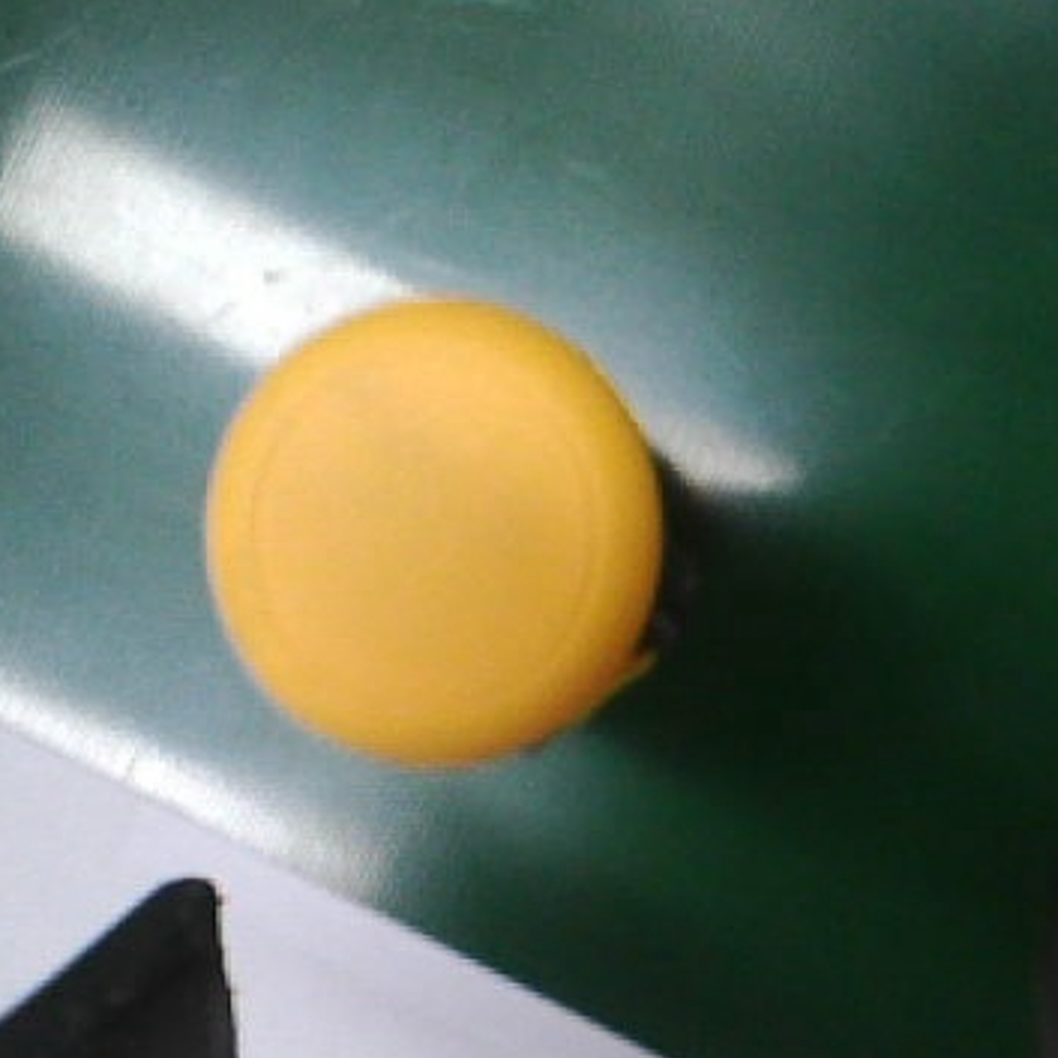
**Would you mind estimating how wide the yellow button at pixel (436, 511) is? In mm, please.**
Approx. 35 millimetres.

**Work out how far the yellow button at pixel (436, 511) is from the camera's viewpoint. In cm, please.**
Approx. 10.9 centimetres.

